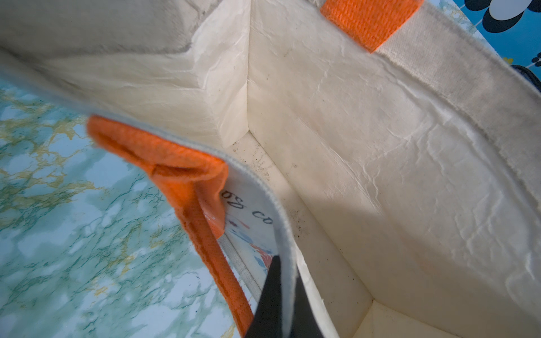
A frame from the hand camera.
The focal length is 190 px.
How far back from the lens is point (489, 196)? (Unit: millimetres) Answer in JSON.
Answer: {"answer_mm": 120}
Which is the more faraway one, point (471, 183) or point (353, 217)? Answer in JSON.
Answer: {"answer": "point (353, 217)"}
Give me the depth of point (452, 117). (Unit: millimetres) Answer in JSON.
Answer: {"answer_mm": 117}
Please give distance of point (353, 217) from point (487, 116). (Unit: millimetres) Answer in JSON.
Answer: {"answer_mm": 154}
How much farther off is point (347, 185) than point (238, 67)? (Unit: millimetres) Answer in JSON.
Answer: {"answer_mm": 38}
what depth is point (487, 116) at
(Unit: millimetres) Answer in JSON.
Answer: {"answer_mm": 106}
